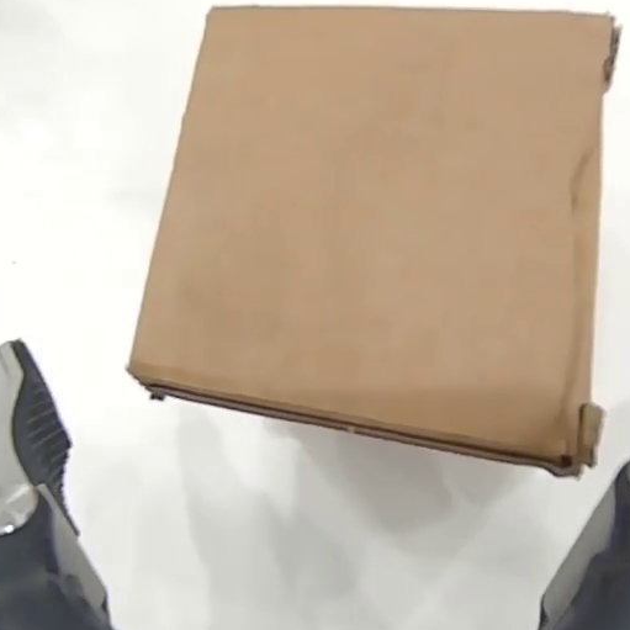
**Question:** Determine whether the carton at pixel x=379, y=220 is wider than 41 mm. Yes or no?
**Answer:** yes

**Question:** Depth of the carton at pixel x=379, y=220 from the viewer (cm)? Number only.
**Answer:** 10.7

